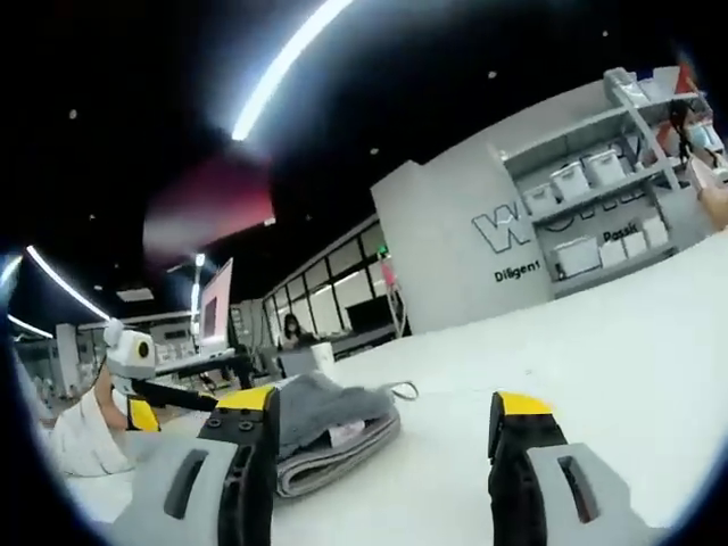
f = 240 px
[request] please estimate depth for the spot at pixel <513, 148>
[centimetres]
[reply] 203.6
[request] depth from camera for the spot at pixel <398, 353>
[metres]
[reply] 0.741
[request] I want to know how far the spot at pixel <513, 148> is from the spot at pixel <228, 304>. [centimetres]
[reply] 285.5
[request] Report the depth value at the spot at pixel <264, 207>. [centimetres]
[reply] 57.2
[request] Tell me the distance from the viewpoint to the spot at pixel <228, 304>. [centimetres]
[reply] 52.5
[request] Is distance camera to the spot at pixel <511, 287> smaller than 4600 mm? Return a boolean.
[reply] true
